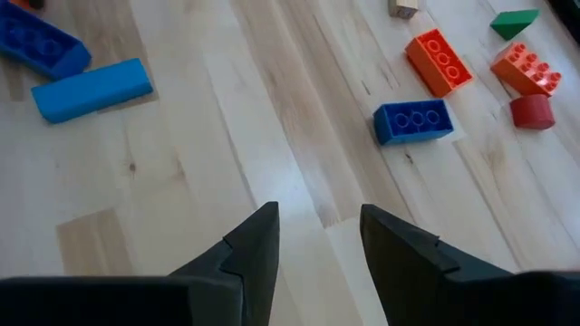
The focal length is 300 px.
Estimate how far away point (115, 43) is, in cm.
24.5
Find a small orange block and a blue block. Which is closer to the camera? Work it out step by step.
Small orange block: pixel (439, 67), depth ≈ 28.6 cm
Blue block: pixel (91, 91), depth ≈ 21.5 cm
Compare the depths: 21.5 < 28.6
Closer to the camera: blue block
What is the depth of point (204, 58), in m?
0.26
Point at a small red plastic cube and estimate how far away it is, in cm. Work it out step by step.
Location: (532, 114)
Opposite edges: (529, 96), (535, 129)
Apparent size = √((535 − 529)² + (129 − 96)²) = 34 px
Physical size ≈ 3.5 cm
Distance = focal length × physical size ÷ apparent size = 300 × 3.5 ÷ 34 = 30.9 cm
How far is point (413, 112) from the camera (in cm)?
26.0
